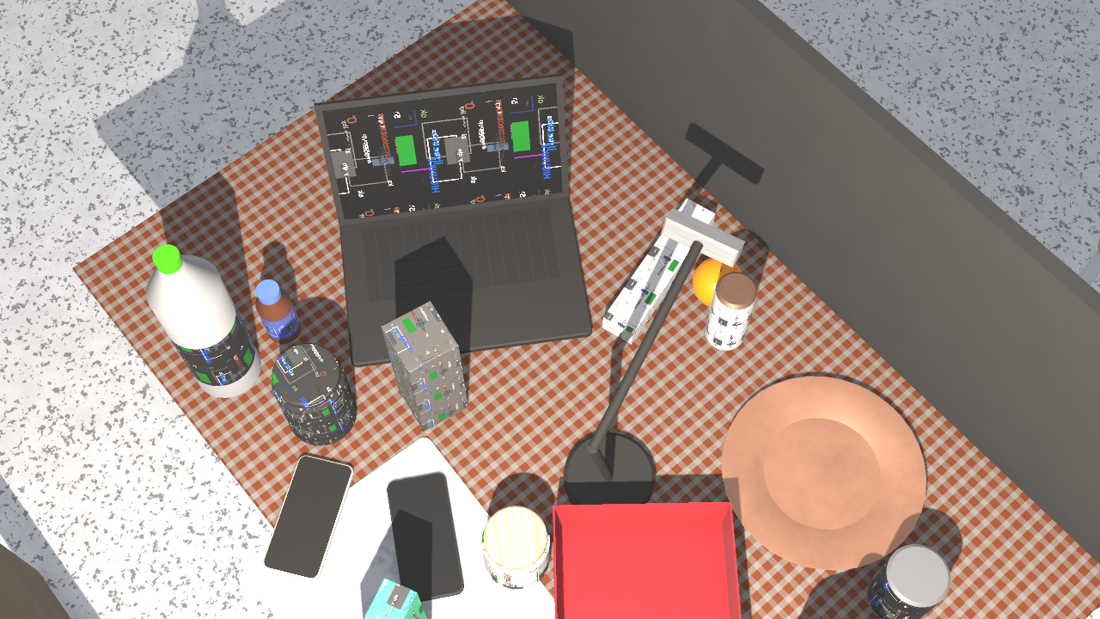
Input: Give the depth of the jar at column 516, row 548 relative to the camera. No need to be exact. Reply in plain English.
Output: It's 5 ft away.
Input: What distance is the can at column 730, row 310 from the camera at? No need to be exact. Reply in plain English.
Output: The depth is 5 ft.
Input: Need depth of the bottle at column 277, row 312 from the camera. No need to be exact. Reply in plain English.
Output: 5 ft.
